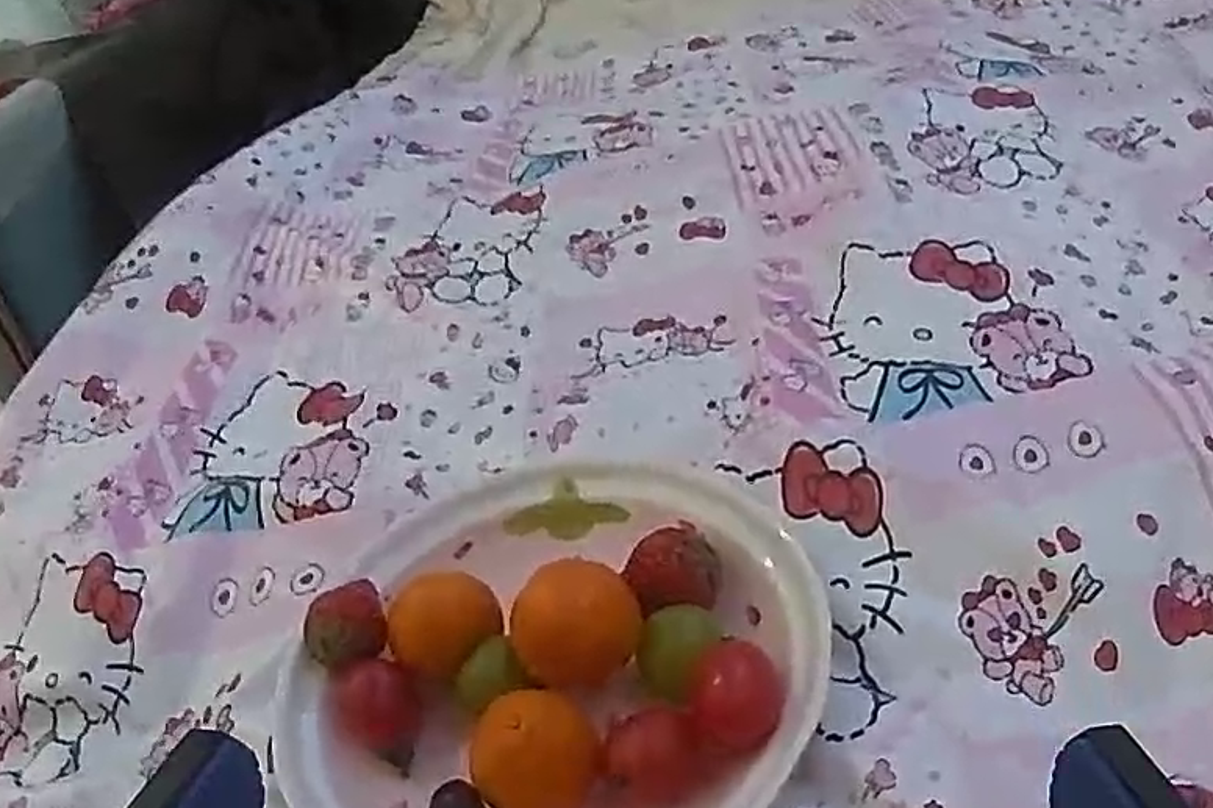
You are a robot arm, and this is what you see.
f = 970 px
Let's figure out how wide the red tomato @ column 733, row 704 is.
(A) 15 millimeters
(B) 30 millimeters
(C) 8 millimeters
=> B
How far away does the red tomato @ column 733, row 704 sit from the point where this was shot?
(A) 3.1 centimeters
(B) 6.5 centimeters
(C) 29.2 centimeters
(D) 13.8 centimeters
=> C
